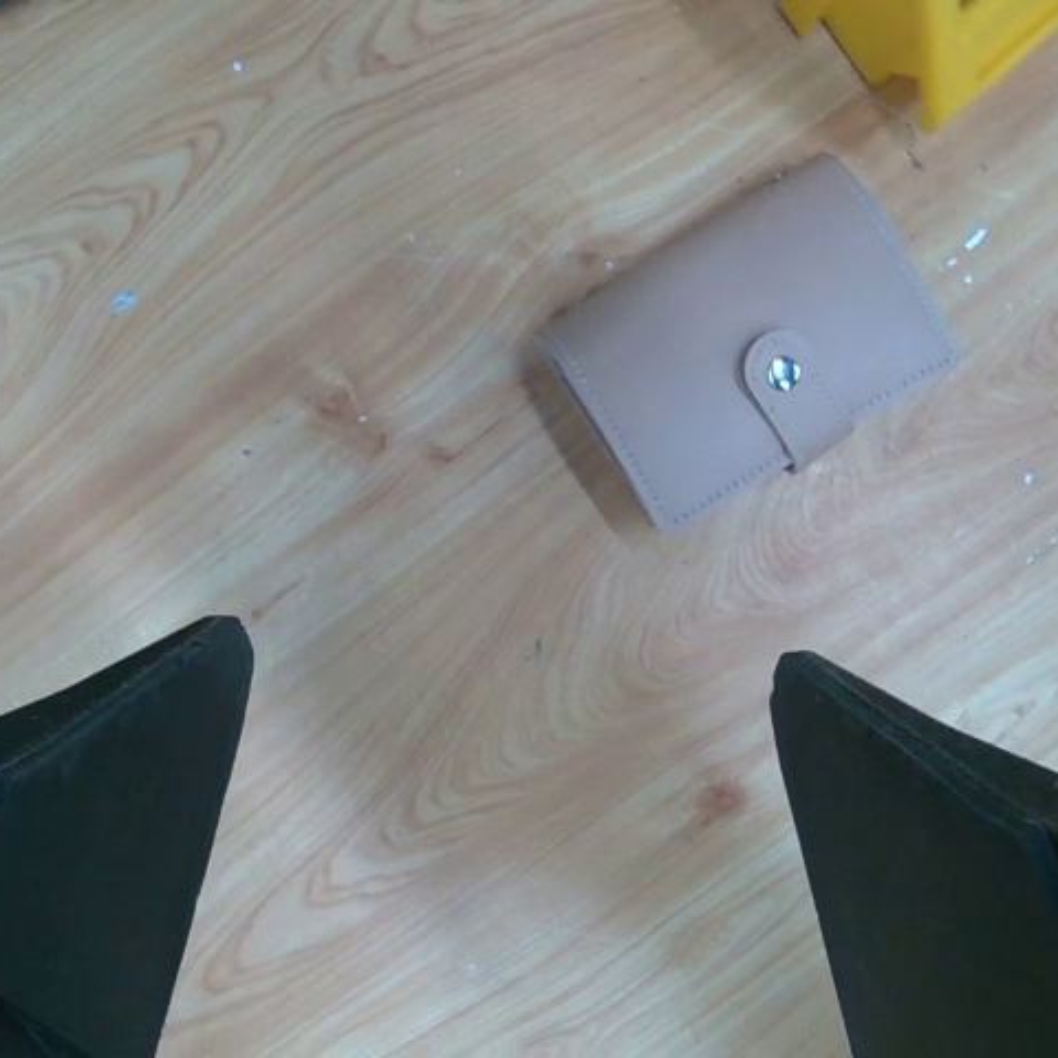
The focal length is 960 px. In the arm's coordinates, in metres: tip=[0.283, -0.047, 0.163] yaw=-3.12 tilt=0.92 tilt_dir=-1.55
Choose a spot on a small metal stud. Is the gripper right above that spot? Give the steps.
Small metal stud: pixel (781, 373)
Spot straight below the gripper: (503, 620)
Error right in the image: about 0.080 m
Error up in the image: about 0.073 m
Image right, in the arm's axes = (cos(yaw), sin(yaw)) = (cos(-3.12), sin(-3.12)) = (-1.000, -0.022)
Image up, in the arm's axes = (-sin(yaw), cos(yaw)) = (0.022, -1.000)
Move = error right * image right + error up * image up = 0.080 * (-1.000, -0.022) + 0.073 * (0.022, -1.000) = (-0.078, -0.075) m
Goal = tip + move = (0.283, -0.047) + (-0.078, -0.075) = (0.205, -0.122) m
Length of the move = sqrt((-0.078)^2 + (-0.075)^2) = 0.108 m
Lined up (within 0.02 m)? 0.108 >= 0.02, so no
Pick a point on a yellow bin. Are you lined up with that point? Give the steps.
Yellow bin: pixel (951, 49)
Spot straight below the gripper: (503, 620)
Error right in the image: about 0.119 m
Error up in the image: about 0.157 m
Image right, in the arm's axes = (cos(yaw), sin(yaw)) = (cos(-3.12), sin(-3.12)) = (-1.000, -0.022)
Image up, in the arm's axes = (-sin(yaw), cos(yaw)) = (0.022, -1.000)
Move = error right * image right + error up * image up = 0.119 * (-1.000, -0.022) + 0.157 * (0.022, -1.000) = (-0.116, -0.160) m
Goal = tip + move = (0.283, -0.047) + (-0.116, -0.160) = (0.167, -0.207) m
Length of the move = sqrt((-0.116)^2 + (-0.160)^2) = 0.198 m
Lined up (within 0.02 m)? 0.198 >= 0.02, so no
